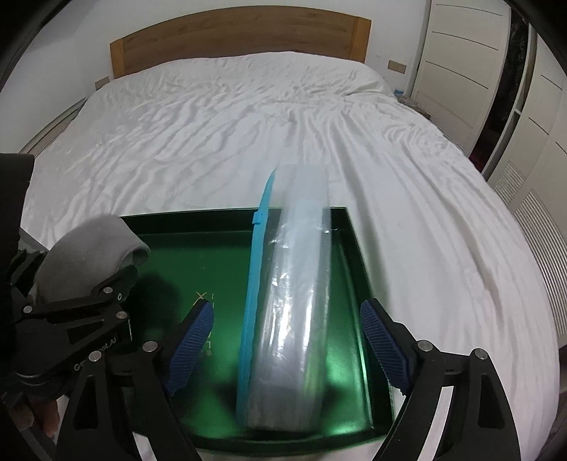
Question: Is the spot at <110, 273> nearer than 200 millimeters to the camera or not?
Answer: yes

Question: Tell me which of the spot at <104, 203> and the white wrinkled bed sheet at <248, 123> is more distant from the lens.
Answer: white wrinkled bed sheet at <248, 123>

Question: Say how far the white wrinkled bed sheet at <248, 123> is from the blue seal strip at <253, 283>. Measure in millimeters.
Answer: 386

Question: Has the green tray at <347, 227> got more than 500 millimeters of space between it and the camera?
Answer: no

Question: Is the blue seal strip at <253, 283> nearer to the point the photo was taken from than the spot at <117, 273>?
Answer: no

